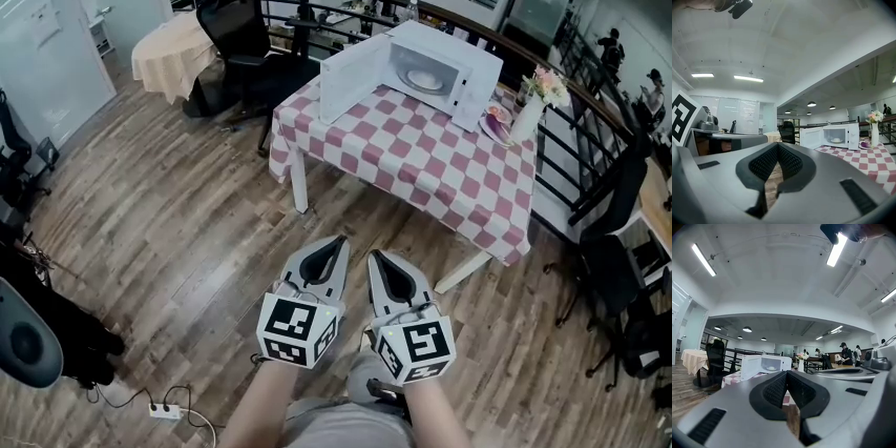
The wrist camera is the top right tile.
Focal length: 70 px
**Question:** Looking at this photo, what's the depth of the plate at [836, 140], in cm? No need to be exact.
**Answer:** 67cm

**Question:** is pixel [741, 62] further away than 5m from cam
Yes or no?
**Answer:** no

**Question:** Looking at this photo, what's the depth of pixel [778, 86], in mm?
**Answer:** 4086mm

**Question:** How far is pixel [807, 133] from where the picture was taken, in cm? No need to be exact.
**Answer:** 66cm

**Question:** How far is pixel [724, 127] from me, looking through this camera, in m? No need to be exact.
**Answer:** 2.45m

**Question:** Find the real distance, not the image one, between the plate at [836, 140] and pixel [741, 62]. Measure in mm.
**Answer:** 3851mm

